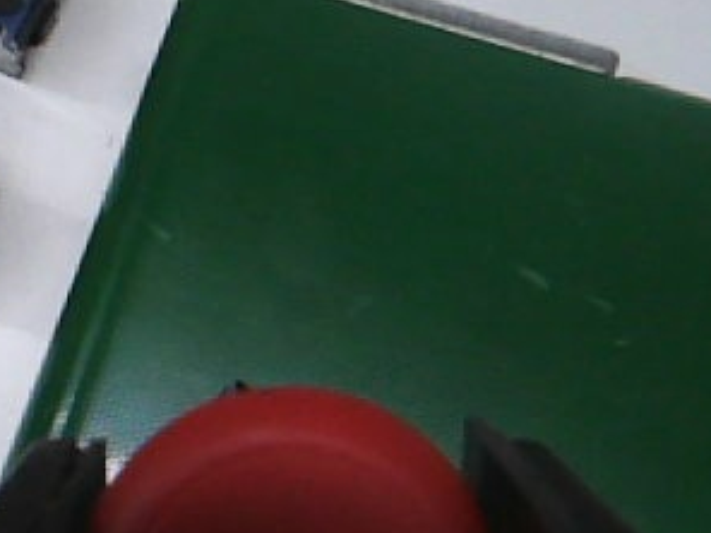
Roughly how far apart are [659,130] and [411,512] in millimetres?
124

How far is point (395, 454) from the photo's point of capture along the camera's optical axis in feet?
0.347

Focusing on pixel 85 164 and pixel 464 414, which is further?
pixel 85 164

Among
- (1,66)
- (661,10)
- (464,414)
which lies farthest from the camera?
(661,10)

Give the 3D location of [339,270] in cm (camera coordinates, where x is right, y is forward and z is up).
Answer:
(-0.3, 19.7, -0.1)

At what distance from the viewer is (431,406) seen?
19.2cm

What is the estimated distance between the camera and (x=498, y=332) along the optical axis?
19.7cm

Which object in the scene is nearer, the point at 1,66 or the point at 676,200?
the point at 676,200

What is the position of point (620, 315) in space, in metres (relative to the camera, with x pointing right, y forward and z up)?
(0.044, 0.200, -0.008)

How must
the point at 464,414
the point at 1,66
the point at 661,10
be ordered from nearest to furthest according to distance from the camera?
the point at 464,414
the point at 1,66
the point at 661,10

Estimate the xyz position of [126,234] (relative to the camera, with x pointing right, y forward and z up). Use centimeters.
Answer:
(-3.9, 19.6, 0.5)

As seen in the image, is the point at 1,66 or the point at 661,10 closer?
the point at 1,66

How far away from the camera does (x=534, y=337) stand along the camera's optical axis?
0.647 feet

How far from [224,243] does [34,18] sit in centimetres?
9.9

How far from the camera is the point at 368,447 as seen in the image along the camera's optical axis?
105 millimetres

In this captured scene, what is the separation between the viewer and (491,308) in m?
0.198

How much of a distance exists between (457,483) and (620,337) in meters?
0.097

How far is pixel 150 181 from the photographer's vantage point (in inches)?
7.83

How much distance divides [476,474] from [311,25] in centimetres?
10.9

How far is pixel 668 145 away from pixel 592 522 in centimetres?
12.0

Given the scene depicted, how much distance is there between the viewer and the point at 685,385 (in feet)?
0.649

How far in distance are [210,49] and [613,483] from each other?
9.9cm

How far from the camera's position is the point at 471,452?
0.406 ft
